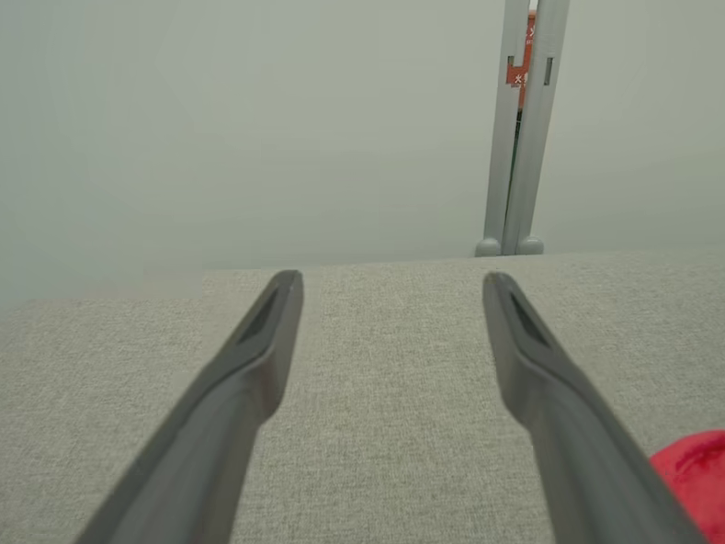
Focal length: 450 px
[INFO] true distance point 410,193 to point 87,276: 52.3 centimetres
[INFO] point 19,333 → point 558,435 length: 38.5 centimetres
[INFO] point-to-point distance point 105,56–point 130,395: 48.9 centimetres
